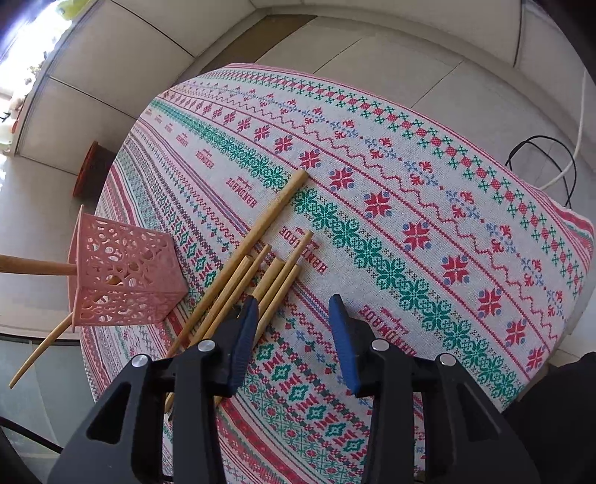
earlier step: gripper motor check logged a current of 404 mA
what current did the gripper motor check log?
404 mA
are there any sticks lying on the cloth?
yes, a few sticks are lying on the cloth.
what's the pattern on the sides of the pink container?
lacy cut-out openwork
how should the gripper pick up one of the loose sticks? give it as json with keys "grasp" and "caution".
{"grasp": "close the fingers across the stick near its middle", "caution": "go gently so the neighbouring sticks don't roll away"}
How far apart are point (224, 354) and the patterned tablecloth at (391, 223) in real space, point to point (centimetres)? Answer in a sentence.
Point (224, 354) and the patterned tablecloth at (391, 223) sit about 10.3 centimeters from each other.
